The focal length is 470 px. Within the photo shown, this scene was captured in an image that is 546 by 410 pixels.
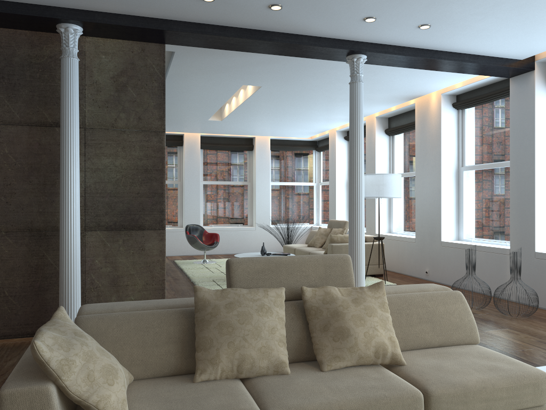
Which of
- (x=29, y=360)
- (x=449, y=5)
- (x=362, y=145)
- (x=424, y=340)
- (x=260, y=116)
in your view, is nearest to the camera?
(x=29, y=360)

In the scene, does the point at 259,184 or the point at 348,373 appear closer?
the point at 348,373

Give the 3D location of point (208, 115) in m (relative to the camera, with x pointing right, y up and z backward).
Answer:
(-1.27, 1.75, -9.24)

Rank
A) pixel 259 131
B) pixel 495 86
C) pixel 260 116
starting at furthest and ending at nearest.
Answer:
pixel 259 131 → pixel 260 116 → pixel 495 86

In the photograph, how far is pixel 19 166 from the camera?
175 inches

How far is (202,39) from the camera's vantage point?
470 cm

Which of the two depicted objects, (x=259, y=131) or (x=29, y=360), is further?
(x=259, y=131)

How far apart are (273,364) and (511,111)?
17.2 ft

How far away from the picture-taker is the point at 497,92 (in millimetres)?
6632

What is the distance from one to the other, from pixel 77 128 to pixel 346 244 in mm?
4936

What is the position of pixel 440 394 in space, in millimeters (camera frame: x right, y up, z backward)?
(796, -900, -2251)

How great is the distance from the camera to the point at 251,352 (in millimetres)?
2365

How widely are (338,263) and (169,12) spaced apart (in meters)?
2.85

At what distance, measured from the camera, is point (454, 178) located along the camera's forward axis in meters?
7.56

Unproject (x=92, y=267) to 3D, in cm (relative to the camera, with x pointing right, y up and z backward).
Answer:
(-178, -62, -465)

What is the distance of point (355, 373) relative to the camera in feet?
7.90

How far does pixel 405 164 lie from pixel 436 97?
5.79ft

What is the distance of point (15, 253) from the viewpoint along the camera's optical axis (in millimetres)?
4448

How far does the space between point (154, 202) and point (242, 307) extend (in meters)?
2.65

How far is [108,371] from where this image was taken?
1963 millimetres

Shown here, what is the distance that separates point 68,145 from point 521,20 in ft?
14.4

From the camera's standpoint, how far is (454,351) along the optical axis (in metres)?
2.78
